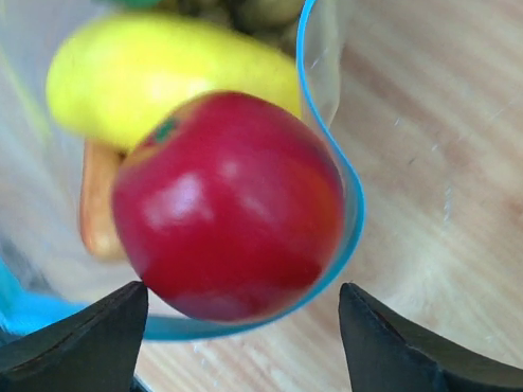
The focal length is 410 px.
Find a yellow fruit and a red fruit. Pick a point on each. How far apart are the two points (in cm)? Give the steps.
Yellow fruit: pixel (127, 68), depth ≈ 16.2 cm
Red fruit: pixel (228, 197), depth ≈ 11.4 cm
Difference across the image ≈ 7.1 cm
Depth difference = 16.2 - 11.4 = 4.8 cm
Straight-line distance = √(difference across the image² + depth difference²) = √(7.1² + 4.8²) = 8.6 cm
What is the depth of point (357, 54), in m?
0.278
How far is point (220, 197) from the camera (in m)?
0.114
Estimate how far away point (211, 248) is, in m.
0.118
